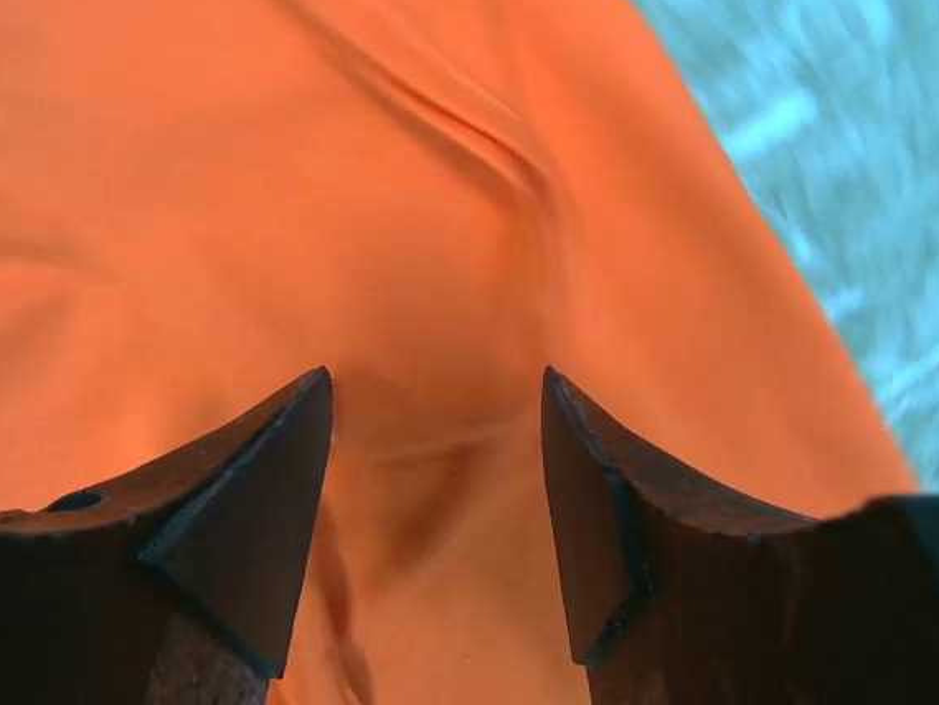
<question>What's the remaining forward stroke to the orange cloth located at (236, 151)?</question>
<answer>approx. 0.046 m</answer>
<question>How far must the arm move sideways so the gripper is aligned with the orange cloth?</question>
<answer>0.048 m left</answer>
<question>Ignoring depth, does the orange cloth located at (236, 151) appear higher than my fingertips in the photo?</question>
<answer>yes</answer>
